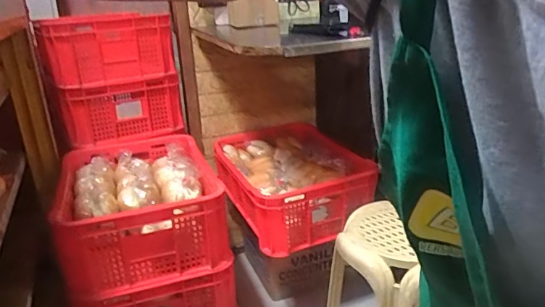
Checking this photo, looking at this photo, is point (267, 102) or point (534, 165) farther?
point (267, 102)

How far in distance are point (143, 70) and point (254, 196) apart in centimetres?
50.9

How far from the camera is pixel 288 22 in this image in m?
1.445

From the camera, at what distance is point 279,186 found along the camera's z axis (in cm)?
132.6

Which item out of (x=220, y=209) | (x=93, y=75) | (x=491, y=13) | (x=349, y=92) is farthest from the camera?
(x=349, y=92)

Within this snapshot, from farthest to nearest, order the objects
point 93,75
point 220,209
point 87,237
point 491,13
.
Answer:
1. point 93,75
2. point 220,209
3. point 87,237
4. point 491,13

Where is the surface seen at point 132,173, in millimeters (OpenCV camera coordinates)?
(-371, 52, 1231)

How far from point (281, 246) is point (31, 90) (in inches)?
29.37

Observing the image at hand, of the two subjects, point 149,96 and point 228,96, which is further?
point 228,96

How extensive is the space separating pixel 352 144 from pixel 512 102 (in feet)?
4.240

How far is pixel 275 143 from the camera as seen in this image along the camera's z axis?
1.569 m

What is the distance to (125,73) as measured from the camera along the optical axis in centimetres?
132.7

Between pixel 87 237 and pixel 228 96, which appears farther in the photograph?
pixel 228 96

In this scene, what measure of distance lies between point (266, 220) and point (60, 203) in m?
0.491

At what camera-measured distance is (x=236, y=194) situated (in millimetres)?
1385

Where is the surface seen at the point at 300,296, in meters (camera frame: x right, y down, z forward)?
(0.087, 0.447, 1.438)

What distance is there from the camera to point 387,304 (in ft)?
3.060

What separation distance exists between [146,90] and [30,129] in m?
0.332

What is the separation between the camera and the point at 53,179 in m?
1.257

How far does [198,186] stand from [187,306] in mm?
297

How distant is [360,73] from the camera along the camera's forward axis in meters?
1.367

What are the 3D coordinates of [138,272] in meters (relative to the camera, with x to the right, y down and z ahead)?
(-0.285, 0.253, 0.983)

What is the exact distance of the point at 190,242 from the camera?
39.55 inches
